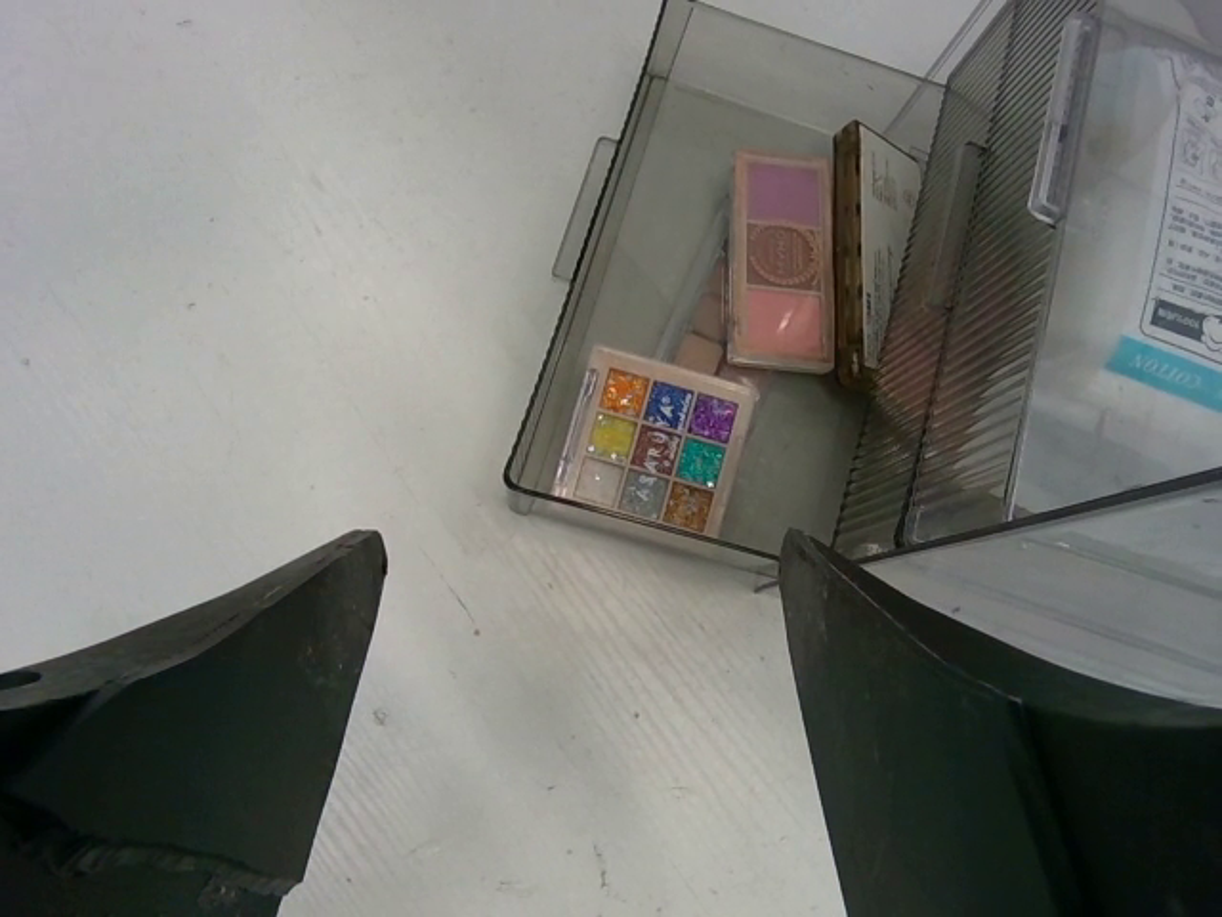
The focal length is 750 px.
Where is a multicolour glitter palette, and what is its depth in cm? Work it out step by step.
Position in the image: (659, 428)
Edges: (572, 418), (736, 465)
Apparent span = sqrt((736 - 572)^2 + (465 - 418)^2) = 171 px
Real span: about 7.0 cm
Depth = focal length * real span / apparent span = 750 * 7.0 / 171 = 30.7 cm
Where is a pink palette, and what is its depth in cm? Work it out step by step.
Position in the image: (783, 316)
Edges: (732, 262), (831, 262)
Apparent span = 831 - 732 = 99 px
Real span: about 4.5 cm
Depth = focal length * real span / apparent span = 750 * 4.5 / 99 = 34.1 cm
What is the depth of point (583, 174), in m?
0.358
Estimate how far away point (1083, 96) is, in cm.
20.6
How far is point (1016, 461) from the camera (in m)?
0.179
